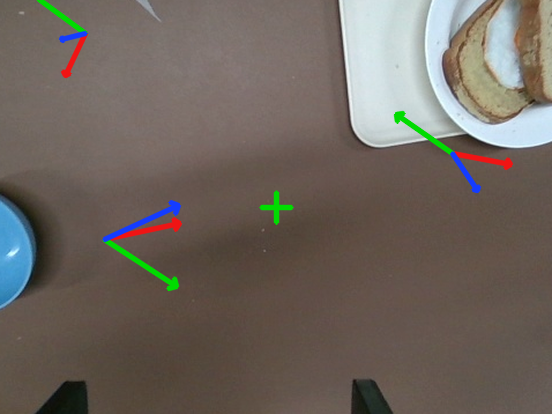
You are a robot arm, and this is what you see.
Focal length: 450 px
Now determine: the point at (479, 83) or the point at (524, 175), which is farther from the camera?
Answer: point at (524, 175)
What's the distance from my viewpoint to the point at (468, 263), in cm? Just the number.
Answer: 55
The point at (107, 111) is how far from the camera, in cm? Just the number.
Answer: 46
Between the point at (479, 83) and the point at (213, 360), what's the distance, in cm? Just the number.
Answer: 42
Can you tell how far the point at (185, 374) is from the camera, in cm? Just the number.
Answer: 53
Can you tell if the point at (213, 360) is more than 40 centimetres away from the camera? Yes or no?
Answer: Yes.
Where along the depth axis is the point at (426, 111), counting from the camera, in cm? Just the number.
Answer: 51
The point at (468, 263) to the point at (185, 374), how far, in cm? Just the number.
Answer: 37
